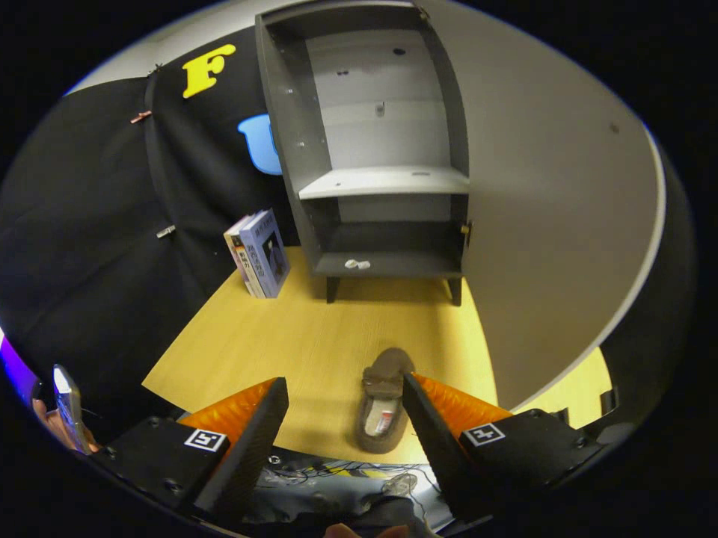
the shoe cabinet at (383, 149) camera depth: 600mm
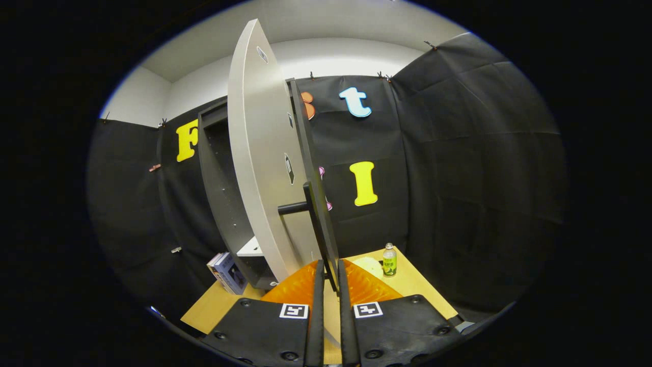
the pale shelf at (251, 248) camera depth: 523mm
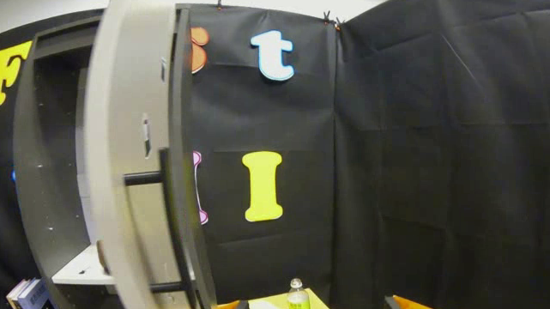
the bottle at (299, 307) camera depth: 606mm
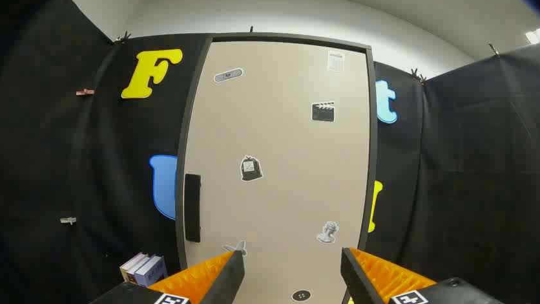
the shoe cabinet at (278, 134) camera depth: 371mm
